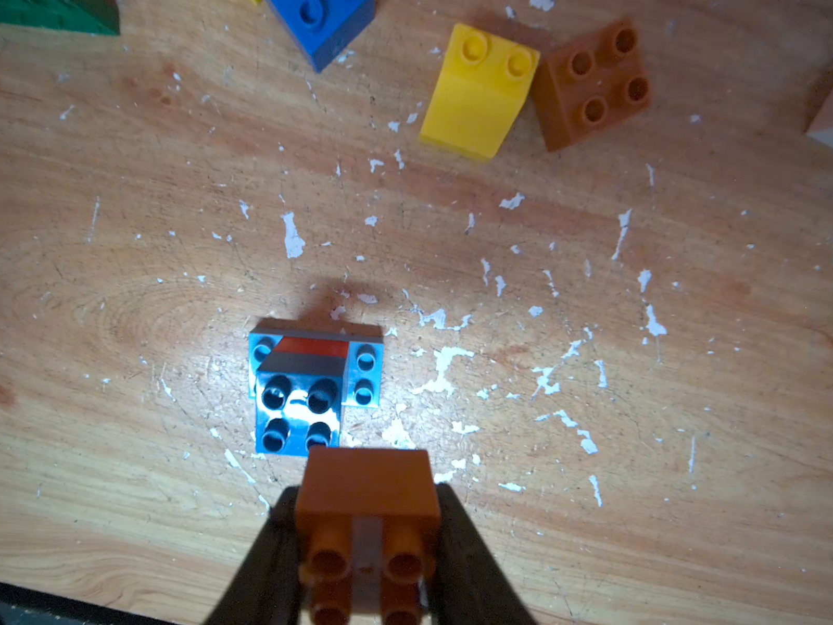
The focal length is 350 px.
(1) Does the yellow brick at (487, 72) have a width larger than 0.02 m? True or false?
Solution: True.
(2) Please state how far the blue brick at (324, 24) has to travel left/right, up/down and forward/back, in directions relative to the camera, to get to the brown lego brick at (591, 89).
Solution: Right: 0.101 m, down: 0.020 m, forward: 0.003 m.
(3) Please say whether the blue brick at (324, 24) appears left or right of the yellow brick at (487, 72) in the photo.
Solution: Left.
